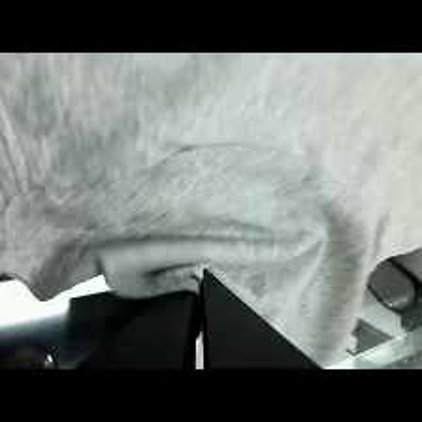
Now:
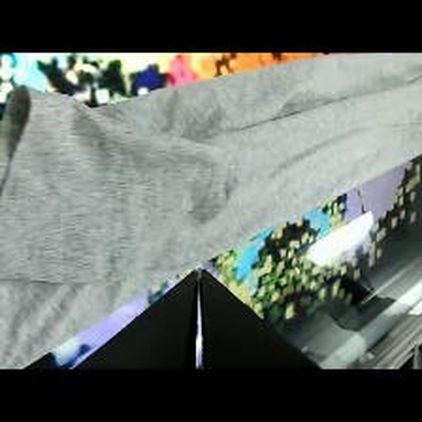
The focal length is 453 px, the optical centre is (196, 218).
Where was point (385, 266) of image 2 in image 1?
out of view
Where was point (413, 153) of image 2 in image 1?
out of view
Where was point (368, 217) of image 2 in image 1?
out of view
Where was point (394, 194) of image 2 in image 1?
out of view
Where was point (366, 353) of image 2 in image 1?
out of view
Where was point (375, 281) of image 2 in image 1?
out of view
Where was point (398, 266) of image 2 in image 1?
out of view
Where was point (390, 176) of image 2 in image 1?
out of view
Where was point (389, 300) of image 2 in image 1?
out of view
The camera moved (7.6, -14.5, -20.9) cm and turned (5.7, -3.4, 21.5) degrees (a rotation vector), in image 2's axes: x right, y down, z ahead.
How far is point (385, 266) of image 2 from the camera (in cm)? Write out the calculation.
In image 1: out of view, so can't triangulate
Depth by eye ~ 61.9 cm
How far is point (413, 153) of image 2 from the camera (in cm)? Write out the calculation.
In image 1: out of view, so can't triangulate
Depth by eye ~ 58.5 cm
